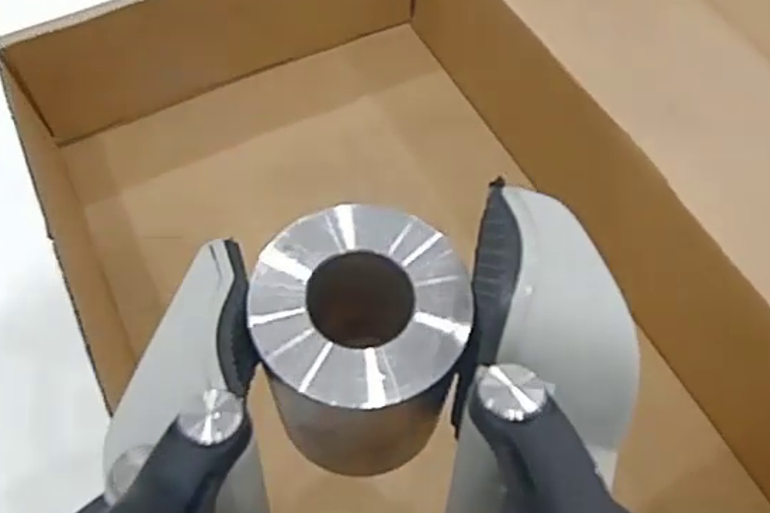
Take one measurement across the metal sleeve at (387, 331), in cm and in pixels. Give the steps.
True span ≈ 3.5 cm
Endpoints: (264, 368), (471, 306)
Span in pixels = √((471 − 264)² + (368 − 306)²) = 216 px
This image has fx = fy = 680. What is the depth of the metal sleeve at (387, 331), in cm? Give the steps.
Distance = focal length × true span / span in pixels = 680 × 3.5 / 216 = 11.0 cm
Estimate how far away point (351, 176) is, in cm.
33.1
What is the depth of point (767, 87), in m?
0.362
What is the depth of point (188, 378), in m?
0.097
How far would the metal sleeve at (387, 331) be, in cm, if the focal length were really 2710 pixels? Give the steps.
Distance = focal length × true span / span in pixels = 2710 × 3.5 / 216 = 43.9 cm
